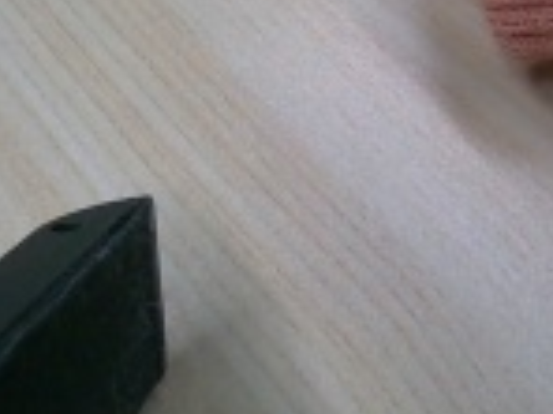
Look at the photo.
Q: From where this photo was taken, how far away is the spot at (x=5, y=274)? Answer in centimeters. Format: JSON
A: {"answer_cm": 7.4}
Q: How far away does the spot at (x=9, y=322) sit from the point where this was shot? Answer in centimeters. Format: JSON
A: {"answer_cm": 6.6}
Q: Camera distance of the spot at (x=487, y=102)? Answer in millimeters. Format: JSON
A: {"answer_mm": 116}
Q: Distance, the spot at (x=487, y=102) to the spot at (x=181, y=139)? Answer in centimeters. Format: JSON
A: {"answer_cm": 4.5}
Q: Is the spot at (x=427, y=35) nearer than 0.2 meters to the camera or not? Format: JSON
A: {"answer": true}
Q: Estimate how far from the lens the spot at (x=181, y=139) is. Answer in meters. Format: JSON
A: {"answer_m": 0.121}
